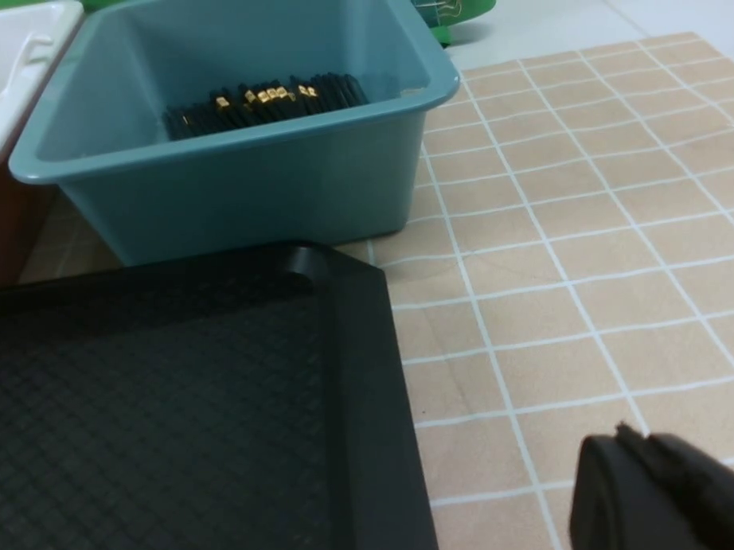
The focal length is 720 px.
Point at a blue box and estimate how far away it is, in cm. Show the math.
Pixel: (239, 184)
Opposite edges: (25, 132), (422, 132)
Apparent size = 422 - 25 = 397 px
True size ~ 21.7 cm
Depth = focal length * true size / apparent size = 720 * 21.7 / 397 = 39.4 cm
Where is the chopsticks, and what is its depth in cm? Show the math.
Pixel: (263, 104)
Opposite edges: (164, 121), (359, 84)
Apparent size = sqrt((359 - 164)**2 + (121 - 84)**2) = 198 px
True size ~ 17.0 cm
Depth = focal length * true size / apparent size = 720 * 17.0 / 198 = 61.8 cm
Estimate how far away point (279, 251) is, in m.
0.411
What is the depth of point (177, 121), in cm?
61.1
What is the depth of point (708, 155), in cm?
46.7
